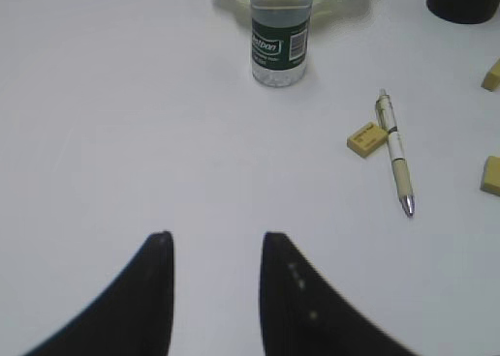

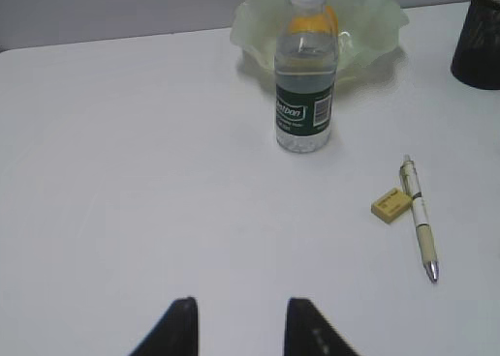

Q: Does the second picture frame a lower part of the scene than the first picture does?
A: no
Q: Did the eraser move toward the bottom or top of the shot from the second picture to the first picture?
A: top
